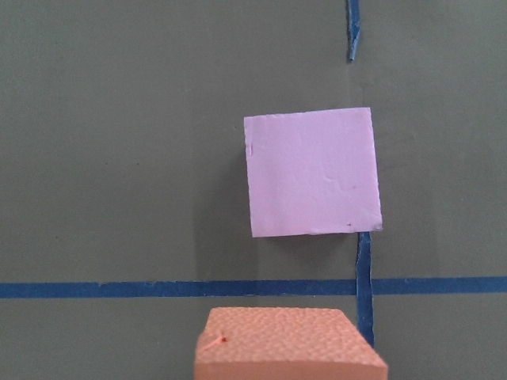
the pink block at (x=313, y=171) breadth: 6.2 centimeters
camera range to the orange block at (x=289, y=345): 10.3 centimeters
the pink block at (x=313, y=171) depth from viewpoint: 17.8 centimeters
